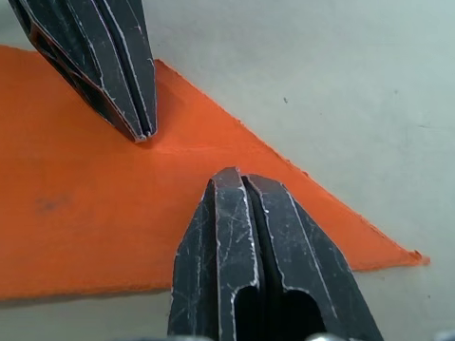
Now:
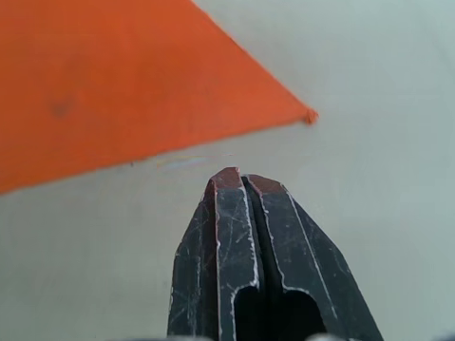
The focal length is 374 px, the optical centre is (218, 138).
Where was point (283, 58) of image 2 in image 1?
[453, 246]
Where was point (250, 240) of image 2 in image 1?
on the gripper
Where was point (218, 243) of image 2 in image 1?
on the gripper
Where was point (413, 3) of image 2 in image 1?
out of view
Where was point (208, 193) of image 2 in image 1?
on the gripper
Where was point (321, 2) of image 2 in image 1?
out of view
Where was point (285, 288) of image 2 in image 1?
on the gripper
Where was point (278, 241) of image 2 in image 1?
on the gripper
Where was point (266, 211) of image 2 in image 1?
on the gripper
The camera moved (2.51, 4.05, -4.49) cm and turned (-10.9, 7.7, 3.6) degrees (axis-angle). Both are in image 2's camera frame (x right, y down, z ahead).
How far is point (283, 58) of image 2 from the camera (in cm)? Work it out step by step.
Same point in image 1: (453, 246)
Lens distortion: small
With the camera's turn undone = (453, 246) rotated by (10.9, -7.7, -3.6) degrees = (386, 155)
Parallax in x = 386 - 283 = 103 px
Pixels from centre = 386 - 218 = 168 px
Depth = (focal length × move right - pixels from centre × move ahead) / parallax = (374 × 2.51 - 168 × (-4.49)) / 103 = (938.74 - (-754.32)) / 103 = 1693.06 / 103 = 16.4 cm
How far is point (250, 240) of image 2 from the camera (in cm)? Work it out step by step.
Same point in image 1: it moves with the camera, so can't triangulate
Estimated depth ≈ 6.5 cm
